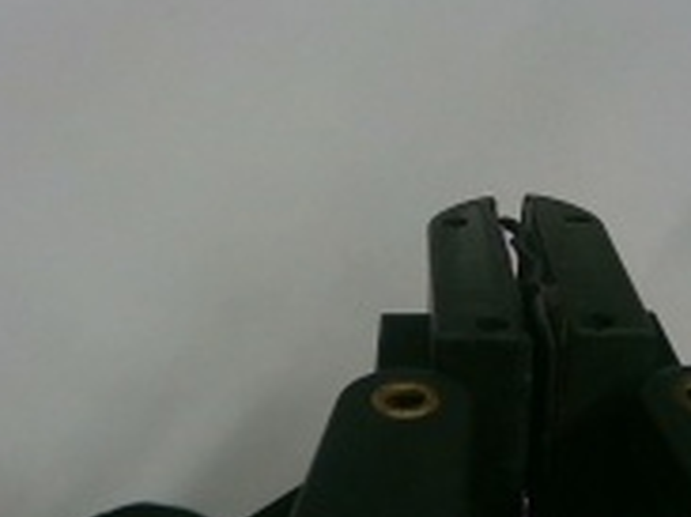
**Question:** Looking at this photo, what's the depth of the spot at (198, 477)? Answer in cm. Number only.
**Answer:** 18.8

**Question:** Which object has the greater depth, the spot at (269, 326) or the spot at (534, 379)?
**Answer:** spot at (269, 326)

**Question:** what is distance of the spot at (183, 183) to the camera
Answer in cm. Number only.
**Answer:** 23.1

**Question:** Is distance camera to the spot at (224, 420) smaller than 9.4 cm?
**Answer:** Nope

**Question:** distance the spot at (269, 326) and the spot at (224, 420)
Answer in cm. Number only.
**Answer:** 2.6

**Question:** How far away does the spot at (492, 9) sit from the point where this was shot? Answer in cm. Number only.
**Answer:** 26.4

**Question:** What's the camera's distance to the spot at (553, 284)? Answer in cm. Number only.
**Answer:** 8.8

